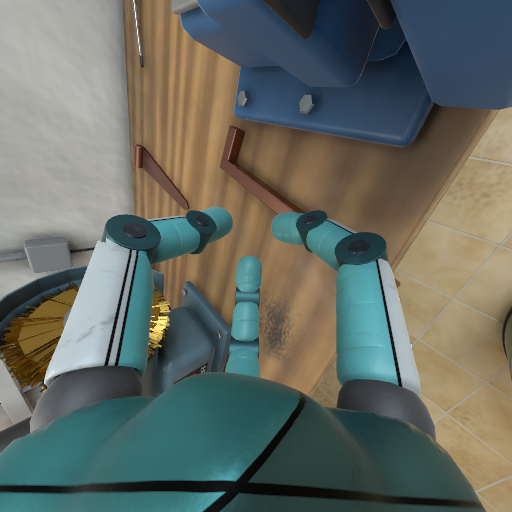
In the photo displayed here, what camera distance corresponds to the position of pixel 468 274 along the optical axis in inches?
29.14

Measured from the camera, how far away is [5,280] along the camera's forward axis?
0.470m

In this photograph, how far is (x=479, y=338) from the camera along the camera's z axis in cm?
75.0

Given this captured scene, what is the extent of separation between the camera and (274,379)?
0.885 ft

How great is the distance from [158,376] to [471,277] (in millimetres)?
1013

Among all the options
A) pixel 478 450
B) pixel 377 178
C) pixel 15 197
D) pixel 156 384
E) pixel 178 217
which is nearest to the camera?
pixel 178 217

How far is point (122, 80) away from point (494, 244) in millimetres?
1149

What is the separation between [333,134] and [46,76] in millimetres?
539

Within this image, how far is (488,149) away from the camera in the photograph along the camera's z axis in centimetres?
65.6

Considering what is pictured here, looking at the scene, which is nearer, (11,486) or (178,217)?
(11,486)

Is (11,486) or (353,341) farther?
(353,341)

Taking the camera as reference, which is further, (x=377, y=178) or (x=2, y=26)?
(x=2, y=26)

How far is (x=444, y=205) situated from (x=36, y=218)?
1208mm

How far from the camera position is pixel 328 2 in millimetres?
68

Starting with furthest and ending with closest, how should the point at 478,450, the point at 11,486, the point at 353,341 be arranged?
the point at 478,450 → the point at 353,341 → the point at 11,486

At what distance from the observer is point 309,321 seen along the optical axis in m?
0.212

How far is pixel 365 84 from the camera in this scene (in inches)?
5.05

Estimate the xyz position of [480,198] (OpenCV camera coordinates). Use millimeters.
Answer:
(745, -191, 687)

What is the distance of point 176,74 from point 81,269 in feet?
1.007

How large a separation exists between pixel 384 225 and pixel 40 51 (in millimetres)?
604

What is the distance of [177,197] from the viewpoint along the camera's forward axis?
36.1 cm

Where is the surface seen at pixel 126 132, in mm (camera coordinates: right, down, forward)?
(-304, -290, 485)

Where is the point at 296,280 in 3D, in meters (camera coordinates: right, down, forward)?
(0.042, 0.025, 0.215)
